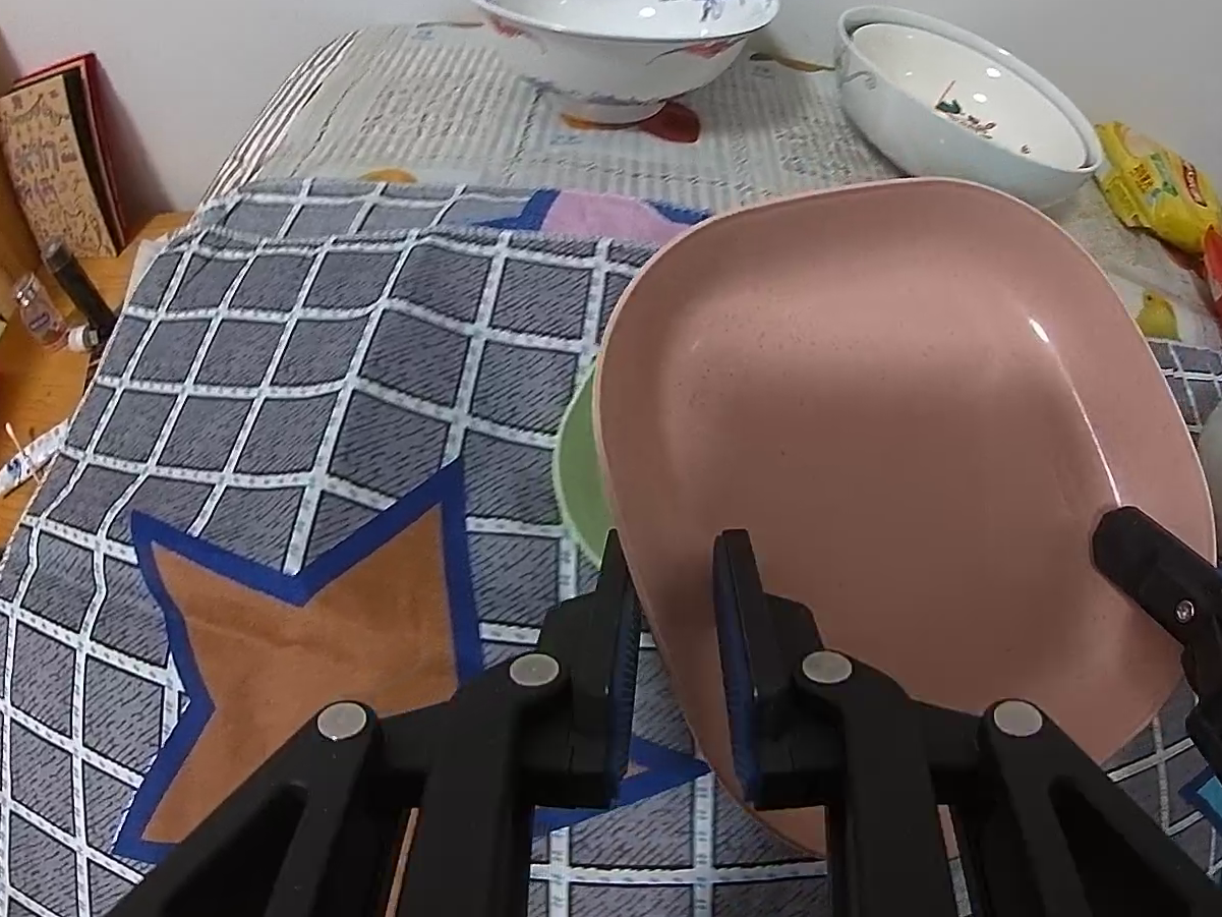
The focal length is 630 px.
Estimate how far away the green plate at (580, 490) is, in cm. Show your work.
True size ≈ 5.1 cm
Opposite edges: (571, 402), (589, 557)
Size in the image = √((589 - 571)² + (557 - 402)²) = 156 px
Distance from the camera = focal length × true size / size in the image = 630 × 5.1 / 156 = 20.6 cm
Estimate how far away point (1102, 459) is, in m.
0.144
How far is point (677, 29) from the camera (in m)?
0.368
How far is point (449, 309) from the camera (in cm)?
23.6
